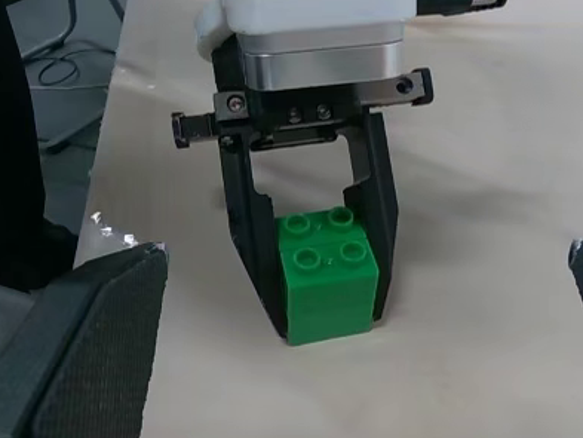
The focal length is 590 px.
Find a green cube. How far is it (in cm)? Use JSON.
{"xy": [330, 267], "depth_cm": 19.0}
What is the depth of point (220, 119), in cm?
19.3
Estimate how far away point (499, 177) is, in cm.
26.3
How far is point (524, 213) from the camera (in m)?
0.248
